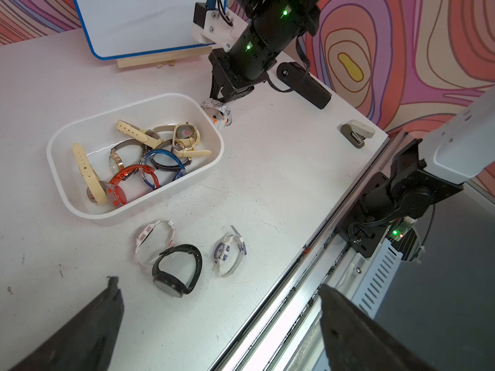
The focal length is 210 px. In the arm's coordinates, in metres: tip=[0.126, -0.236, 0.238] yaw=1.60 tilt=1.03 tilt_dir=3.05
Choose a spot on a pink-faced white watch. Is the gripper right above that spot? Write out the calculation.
Pink-faced white watch: at (145, 237)
Where the gripper would land: (186, 311)
Gap right in the picture ≈ -0.065 m
Gap up in the picture ≈ 0.084 m
Picture right, in the arm's axes = (cos(yaw), sin(yaw)) = (cos(1.60), sin(1.60)) = (-0.029, 1.000)
Picture up, in the arm's axes = (-sin(yaw), cos(yaw)) = (-1.000, -0.029)
Move = gap right × picture right + gap up × picture up = -0.065 × (-0.029, 1.000) + 0.084 × (-1.000, -0.029) = (-0.082, -0.067) m
New position = tip + move = (0.126, -0.236) + (-0.082, -0.067) = (0.044, -0.303) m
Length of the move = √((-0.082)² + (-0.067)²) = 0.106 m
Lined up (within 0.02 m)? 0.106 ≥ 0.02, so no
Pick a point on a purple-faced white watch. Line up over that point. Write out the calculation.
Purple-faced white watch: at (222, 255)
Where the gripper would land: (186, 311)
Gap right in the picture ≈ 0.046 m
Gap up in the picture ≈ 0.066 m
Picture right, in the arm's axes = (cos(yaw), sin(yaw)) = (cos(1.60), sin(1.60)) = (-0.029, 1.000)
Picture up, in the arm's axes = (-sin(yaw), cos(yaw)) = (-1.000, -0.029)
Move = gap right × picture right + gap up × picture up = 0.046 × (-0.029, 1.000) + 0.066 × (-1.000, -0.029) = (-0.067, 0.044) m
New position = tip + move = (0.126, -0.236) + (-0.067, 0.044) = (0.059, -0.192) m
Length of the move = √((-0.067)² + 0.044²) = 0.080 m
Lined up to begin with (within 0.02 m)? 0.080 ≥ 0.02, so no
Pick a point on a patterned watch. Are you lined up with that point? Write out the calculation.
Patterned watch: at (217, 111)
Where the gripper would land: (186, 311)
Gap right in the picture ≈ 0.033 m
Gap up in the picture ≈ 0.307 m
Picture right, in the arm's axes = (cos(yaw), sin(yaw)) = (cos(1.60), sin(1.60)) = (-0.029, 1.000)
Picture up, in the arm's axes = (-sin(yaw), cos(yaw)) = (-1.000, -0.029)
Move = gap right × picture right + gap up × picture up = 0.033 × (-0.029, 1.000) + 0.307 × (-1.000, -0.029) = (-0.308, 0.024) m
New position = tip + move = (0.126, -0.236) + (-0.308, 0.024) = (-0.182, -0.212) m
Length of the move = √((-0.308)² + 0.024²) = 0.309 m
Lined up (within 0.02 m)? 0.309 ≥ 0.02, so no
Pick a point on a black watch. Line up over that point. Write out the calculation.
Black watch: at (169, 282)
Where the gripper would land: (186, 311)
Gap right in the picture ≈ -0.026 m
Gap up in the picture ≈ 0.029 m
Picture right, in the arm's axes = (cos(yaw), sin(yaw)) = (cos(1.60), sin(1.60)) = (-0.029, 1.000)
Picture up, in the arm's axes = (-sin(yaw), cos(yaw)) = (-1.000, -0.029)
Move = gap right × picture right + gap up × picture up = -0.026 × (-0.029, 1.000) + 0.029 × (-1.000, -0.029) = (-0.028, -0.027) m
New position = tip + move = (0.126, -0.236) + (-0.028, -0.027) = (0.098, -0.263) m
Length of the move = √((-0.028)² + (-0.027)²) = 0.039 m
Lined up to begin with (within 0.02 m)? 0.039 ≥ 0.02, so no
